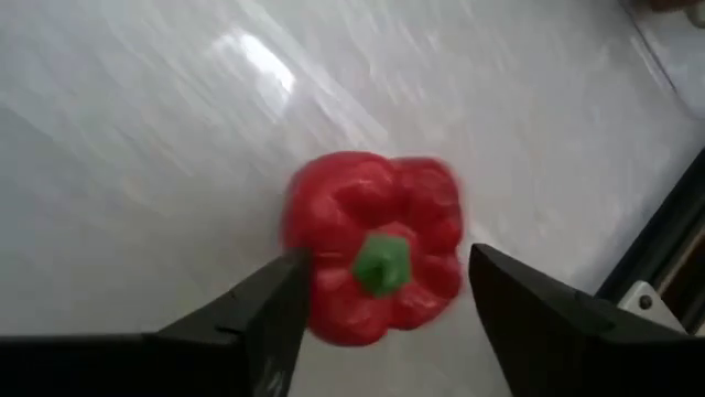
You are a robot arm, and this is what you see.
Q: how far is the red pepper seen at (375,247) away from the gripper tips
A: 0.8 centimetres
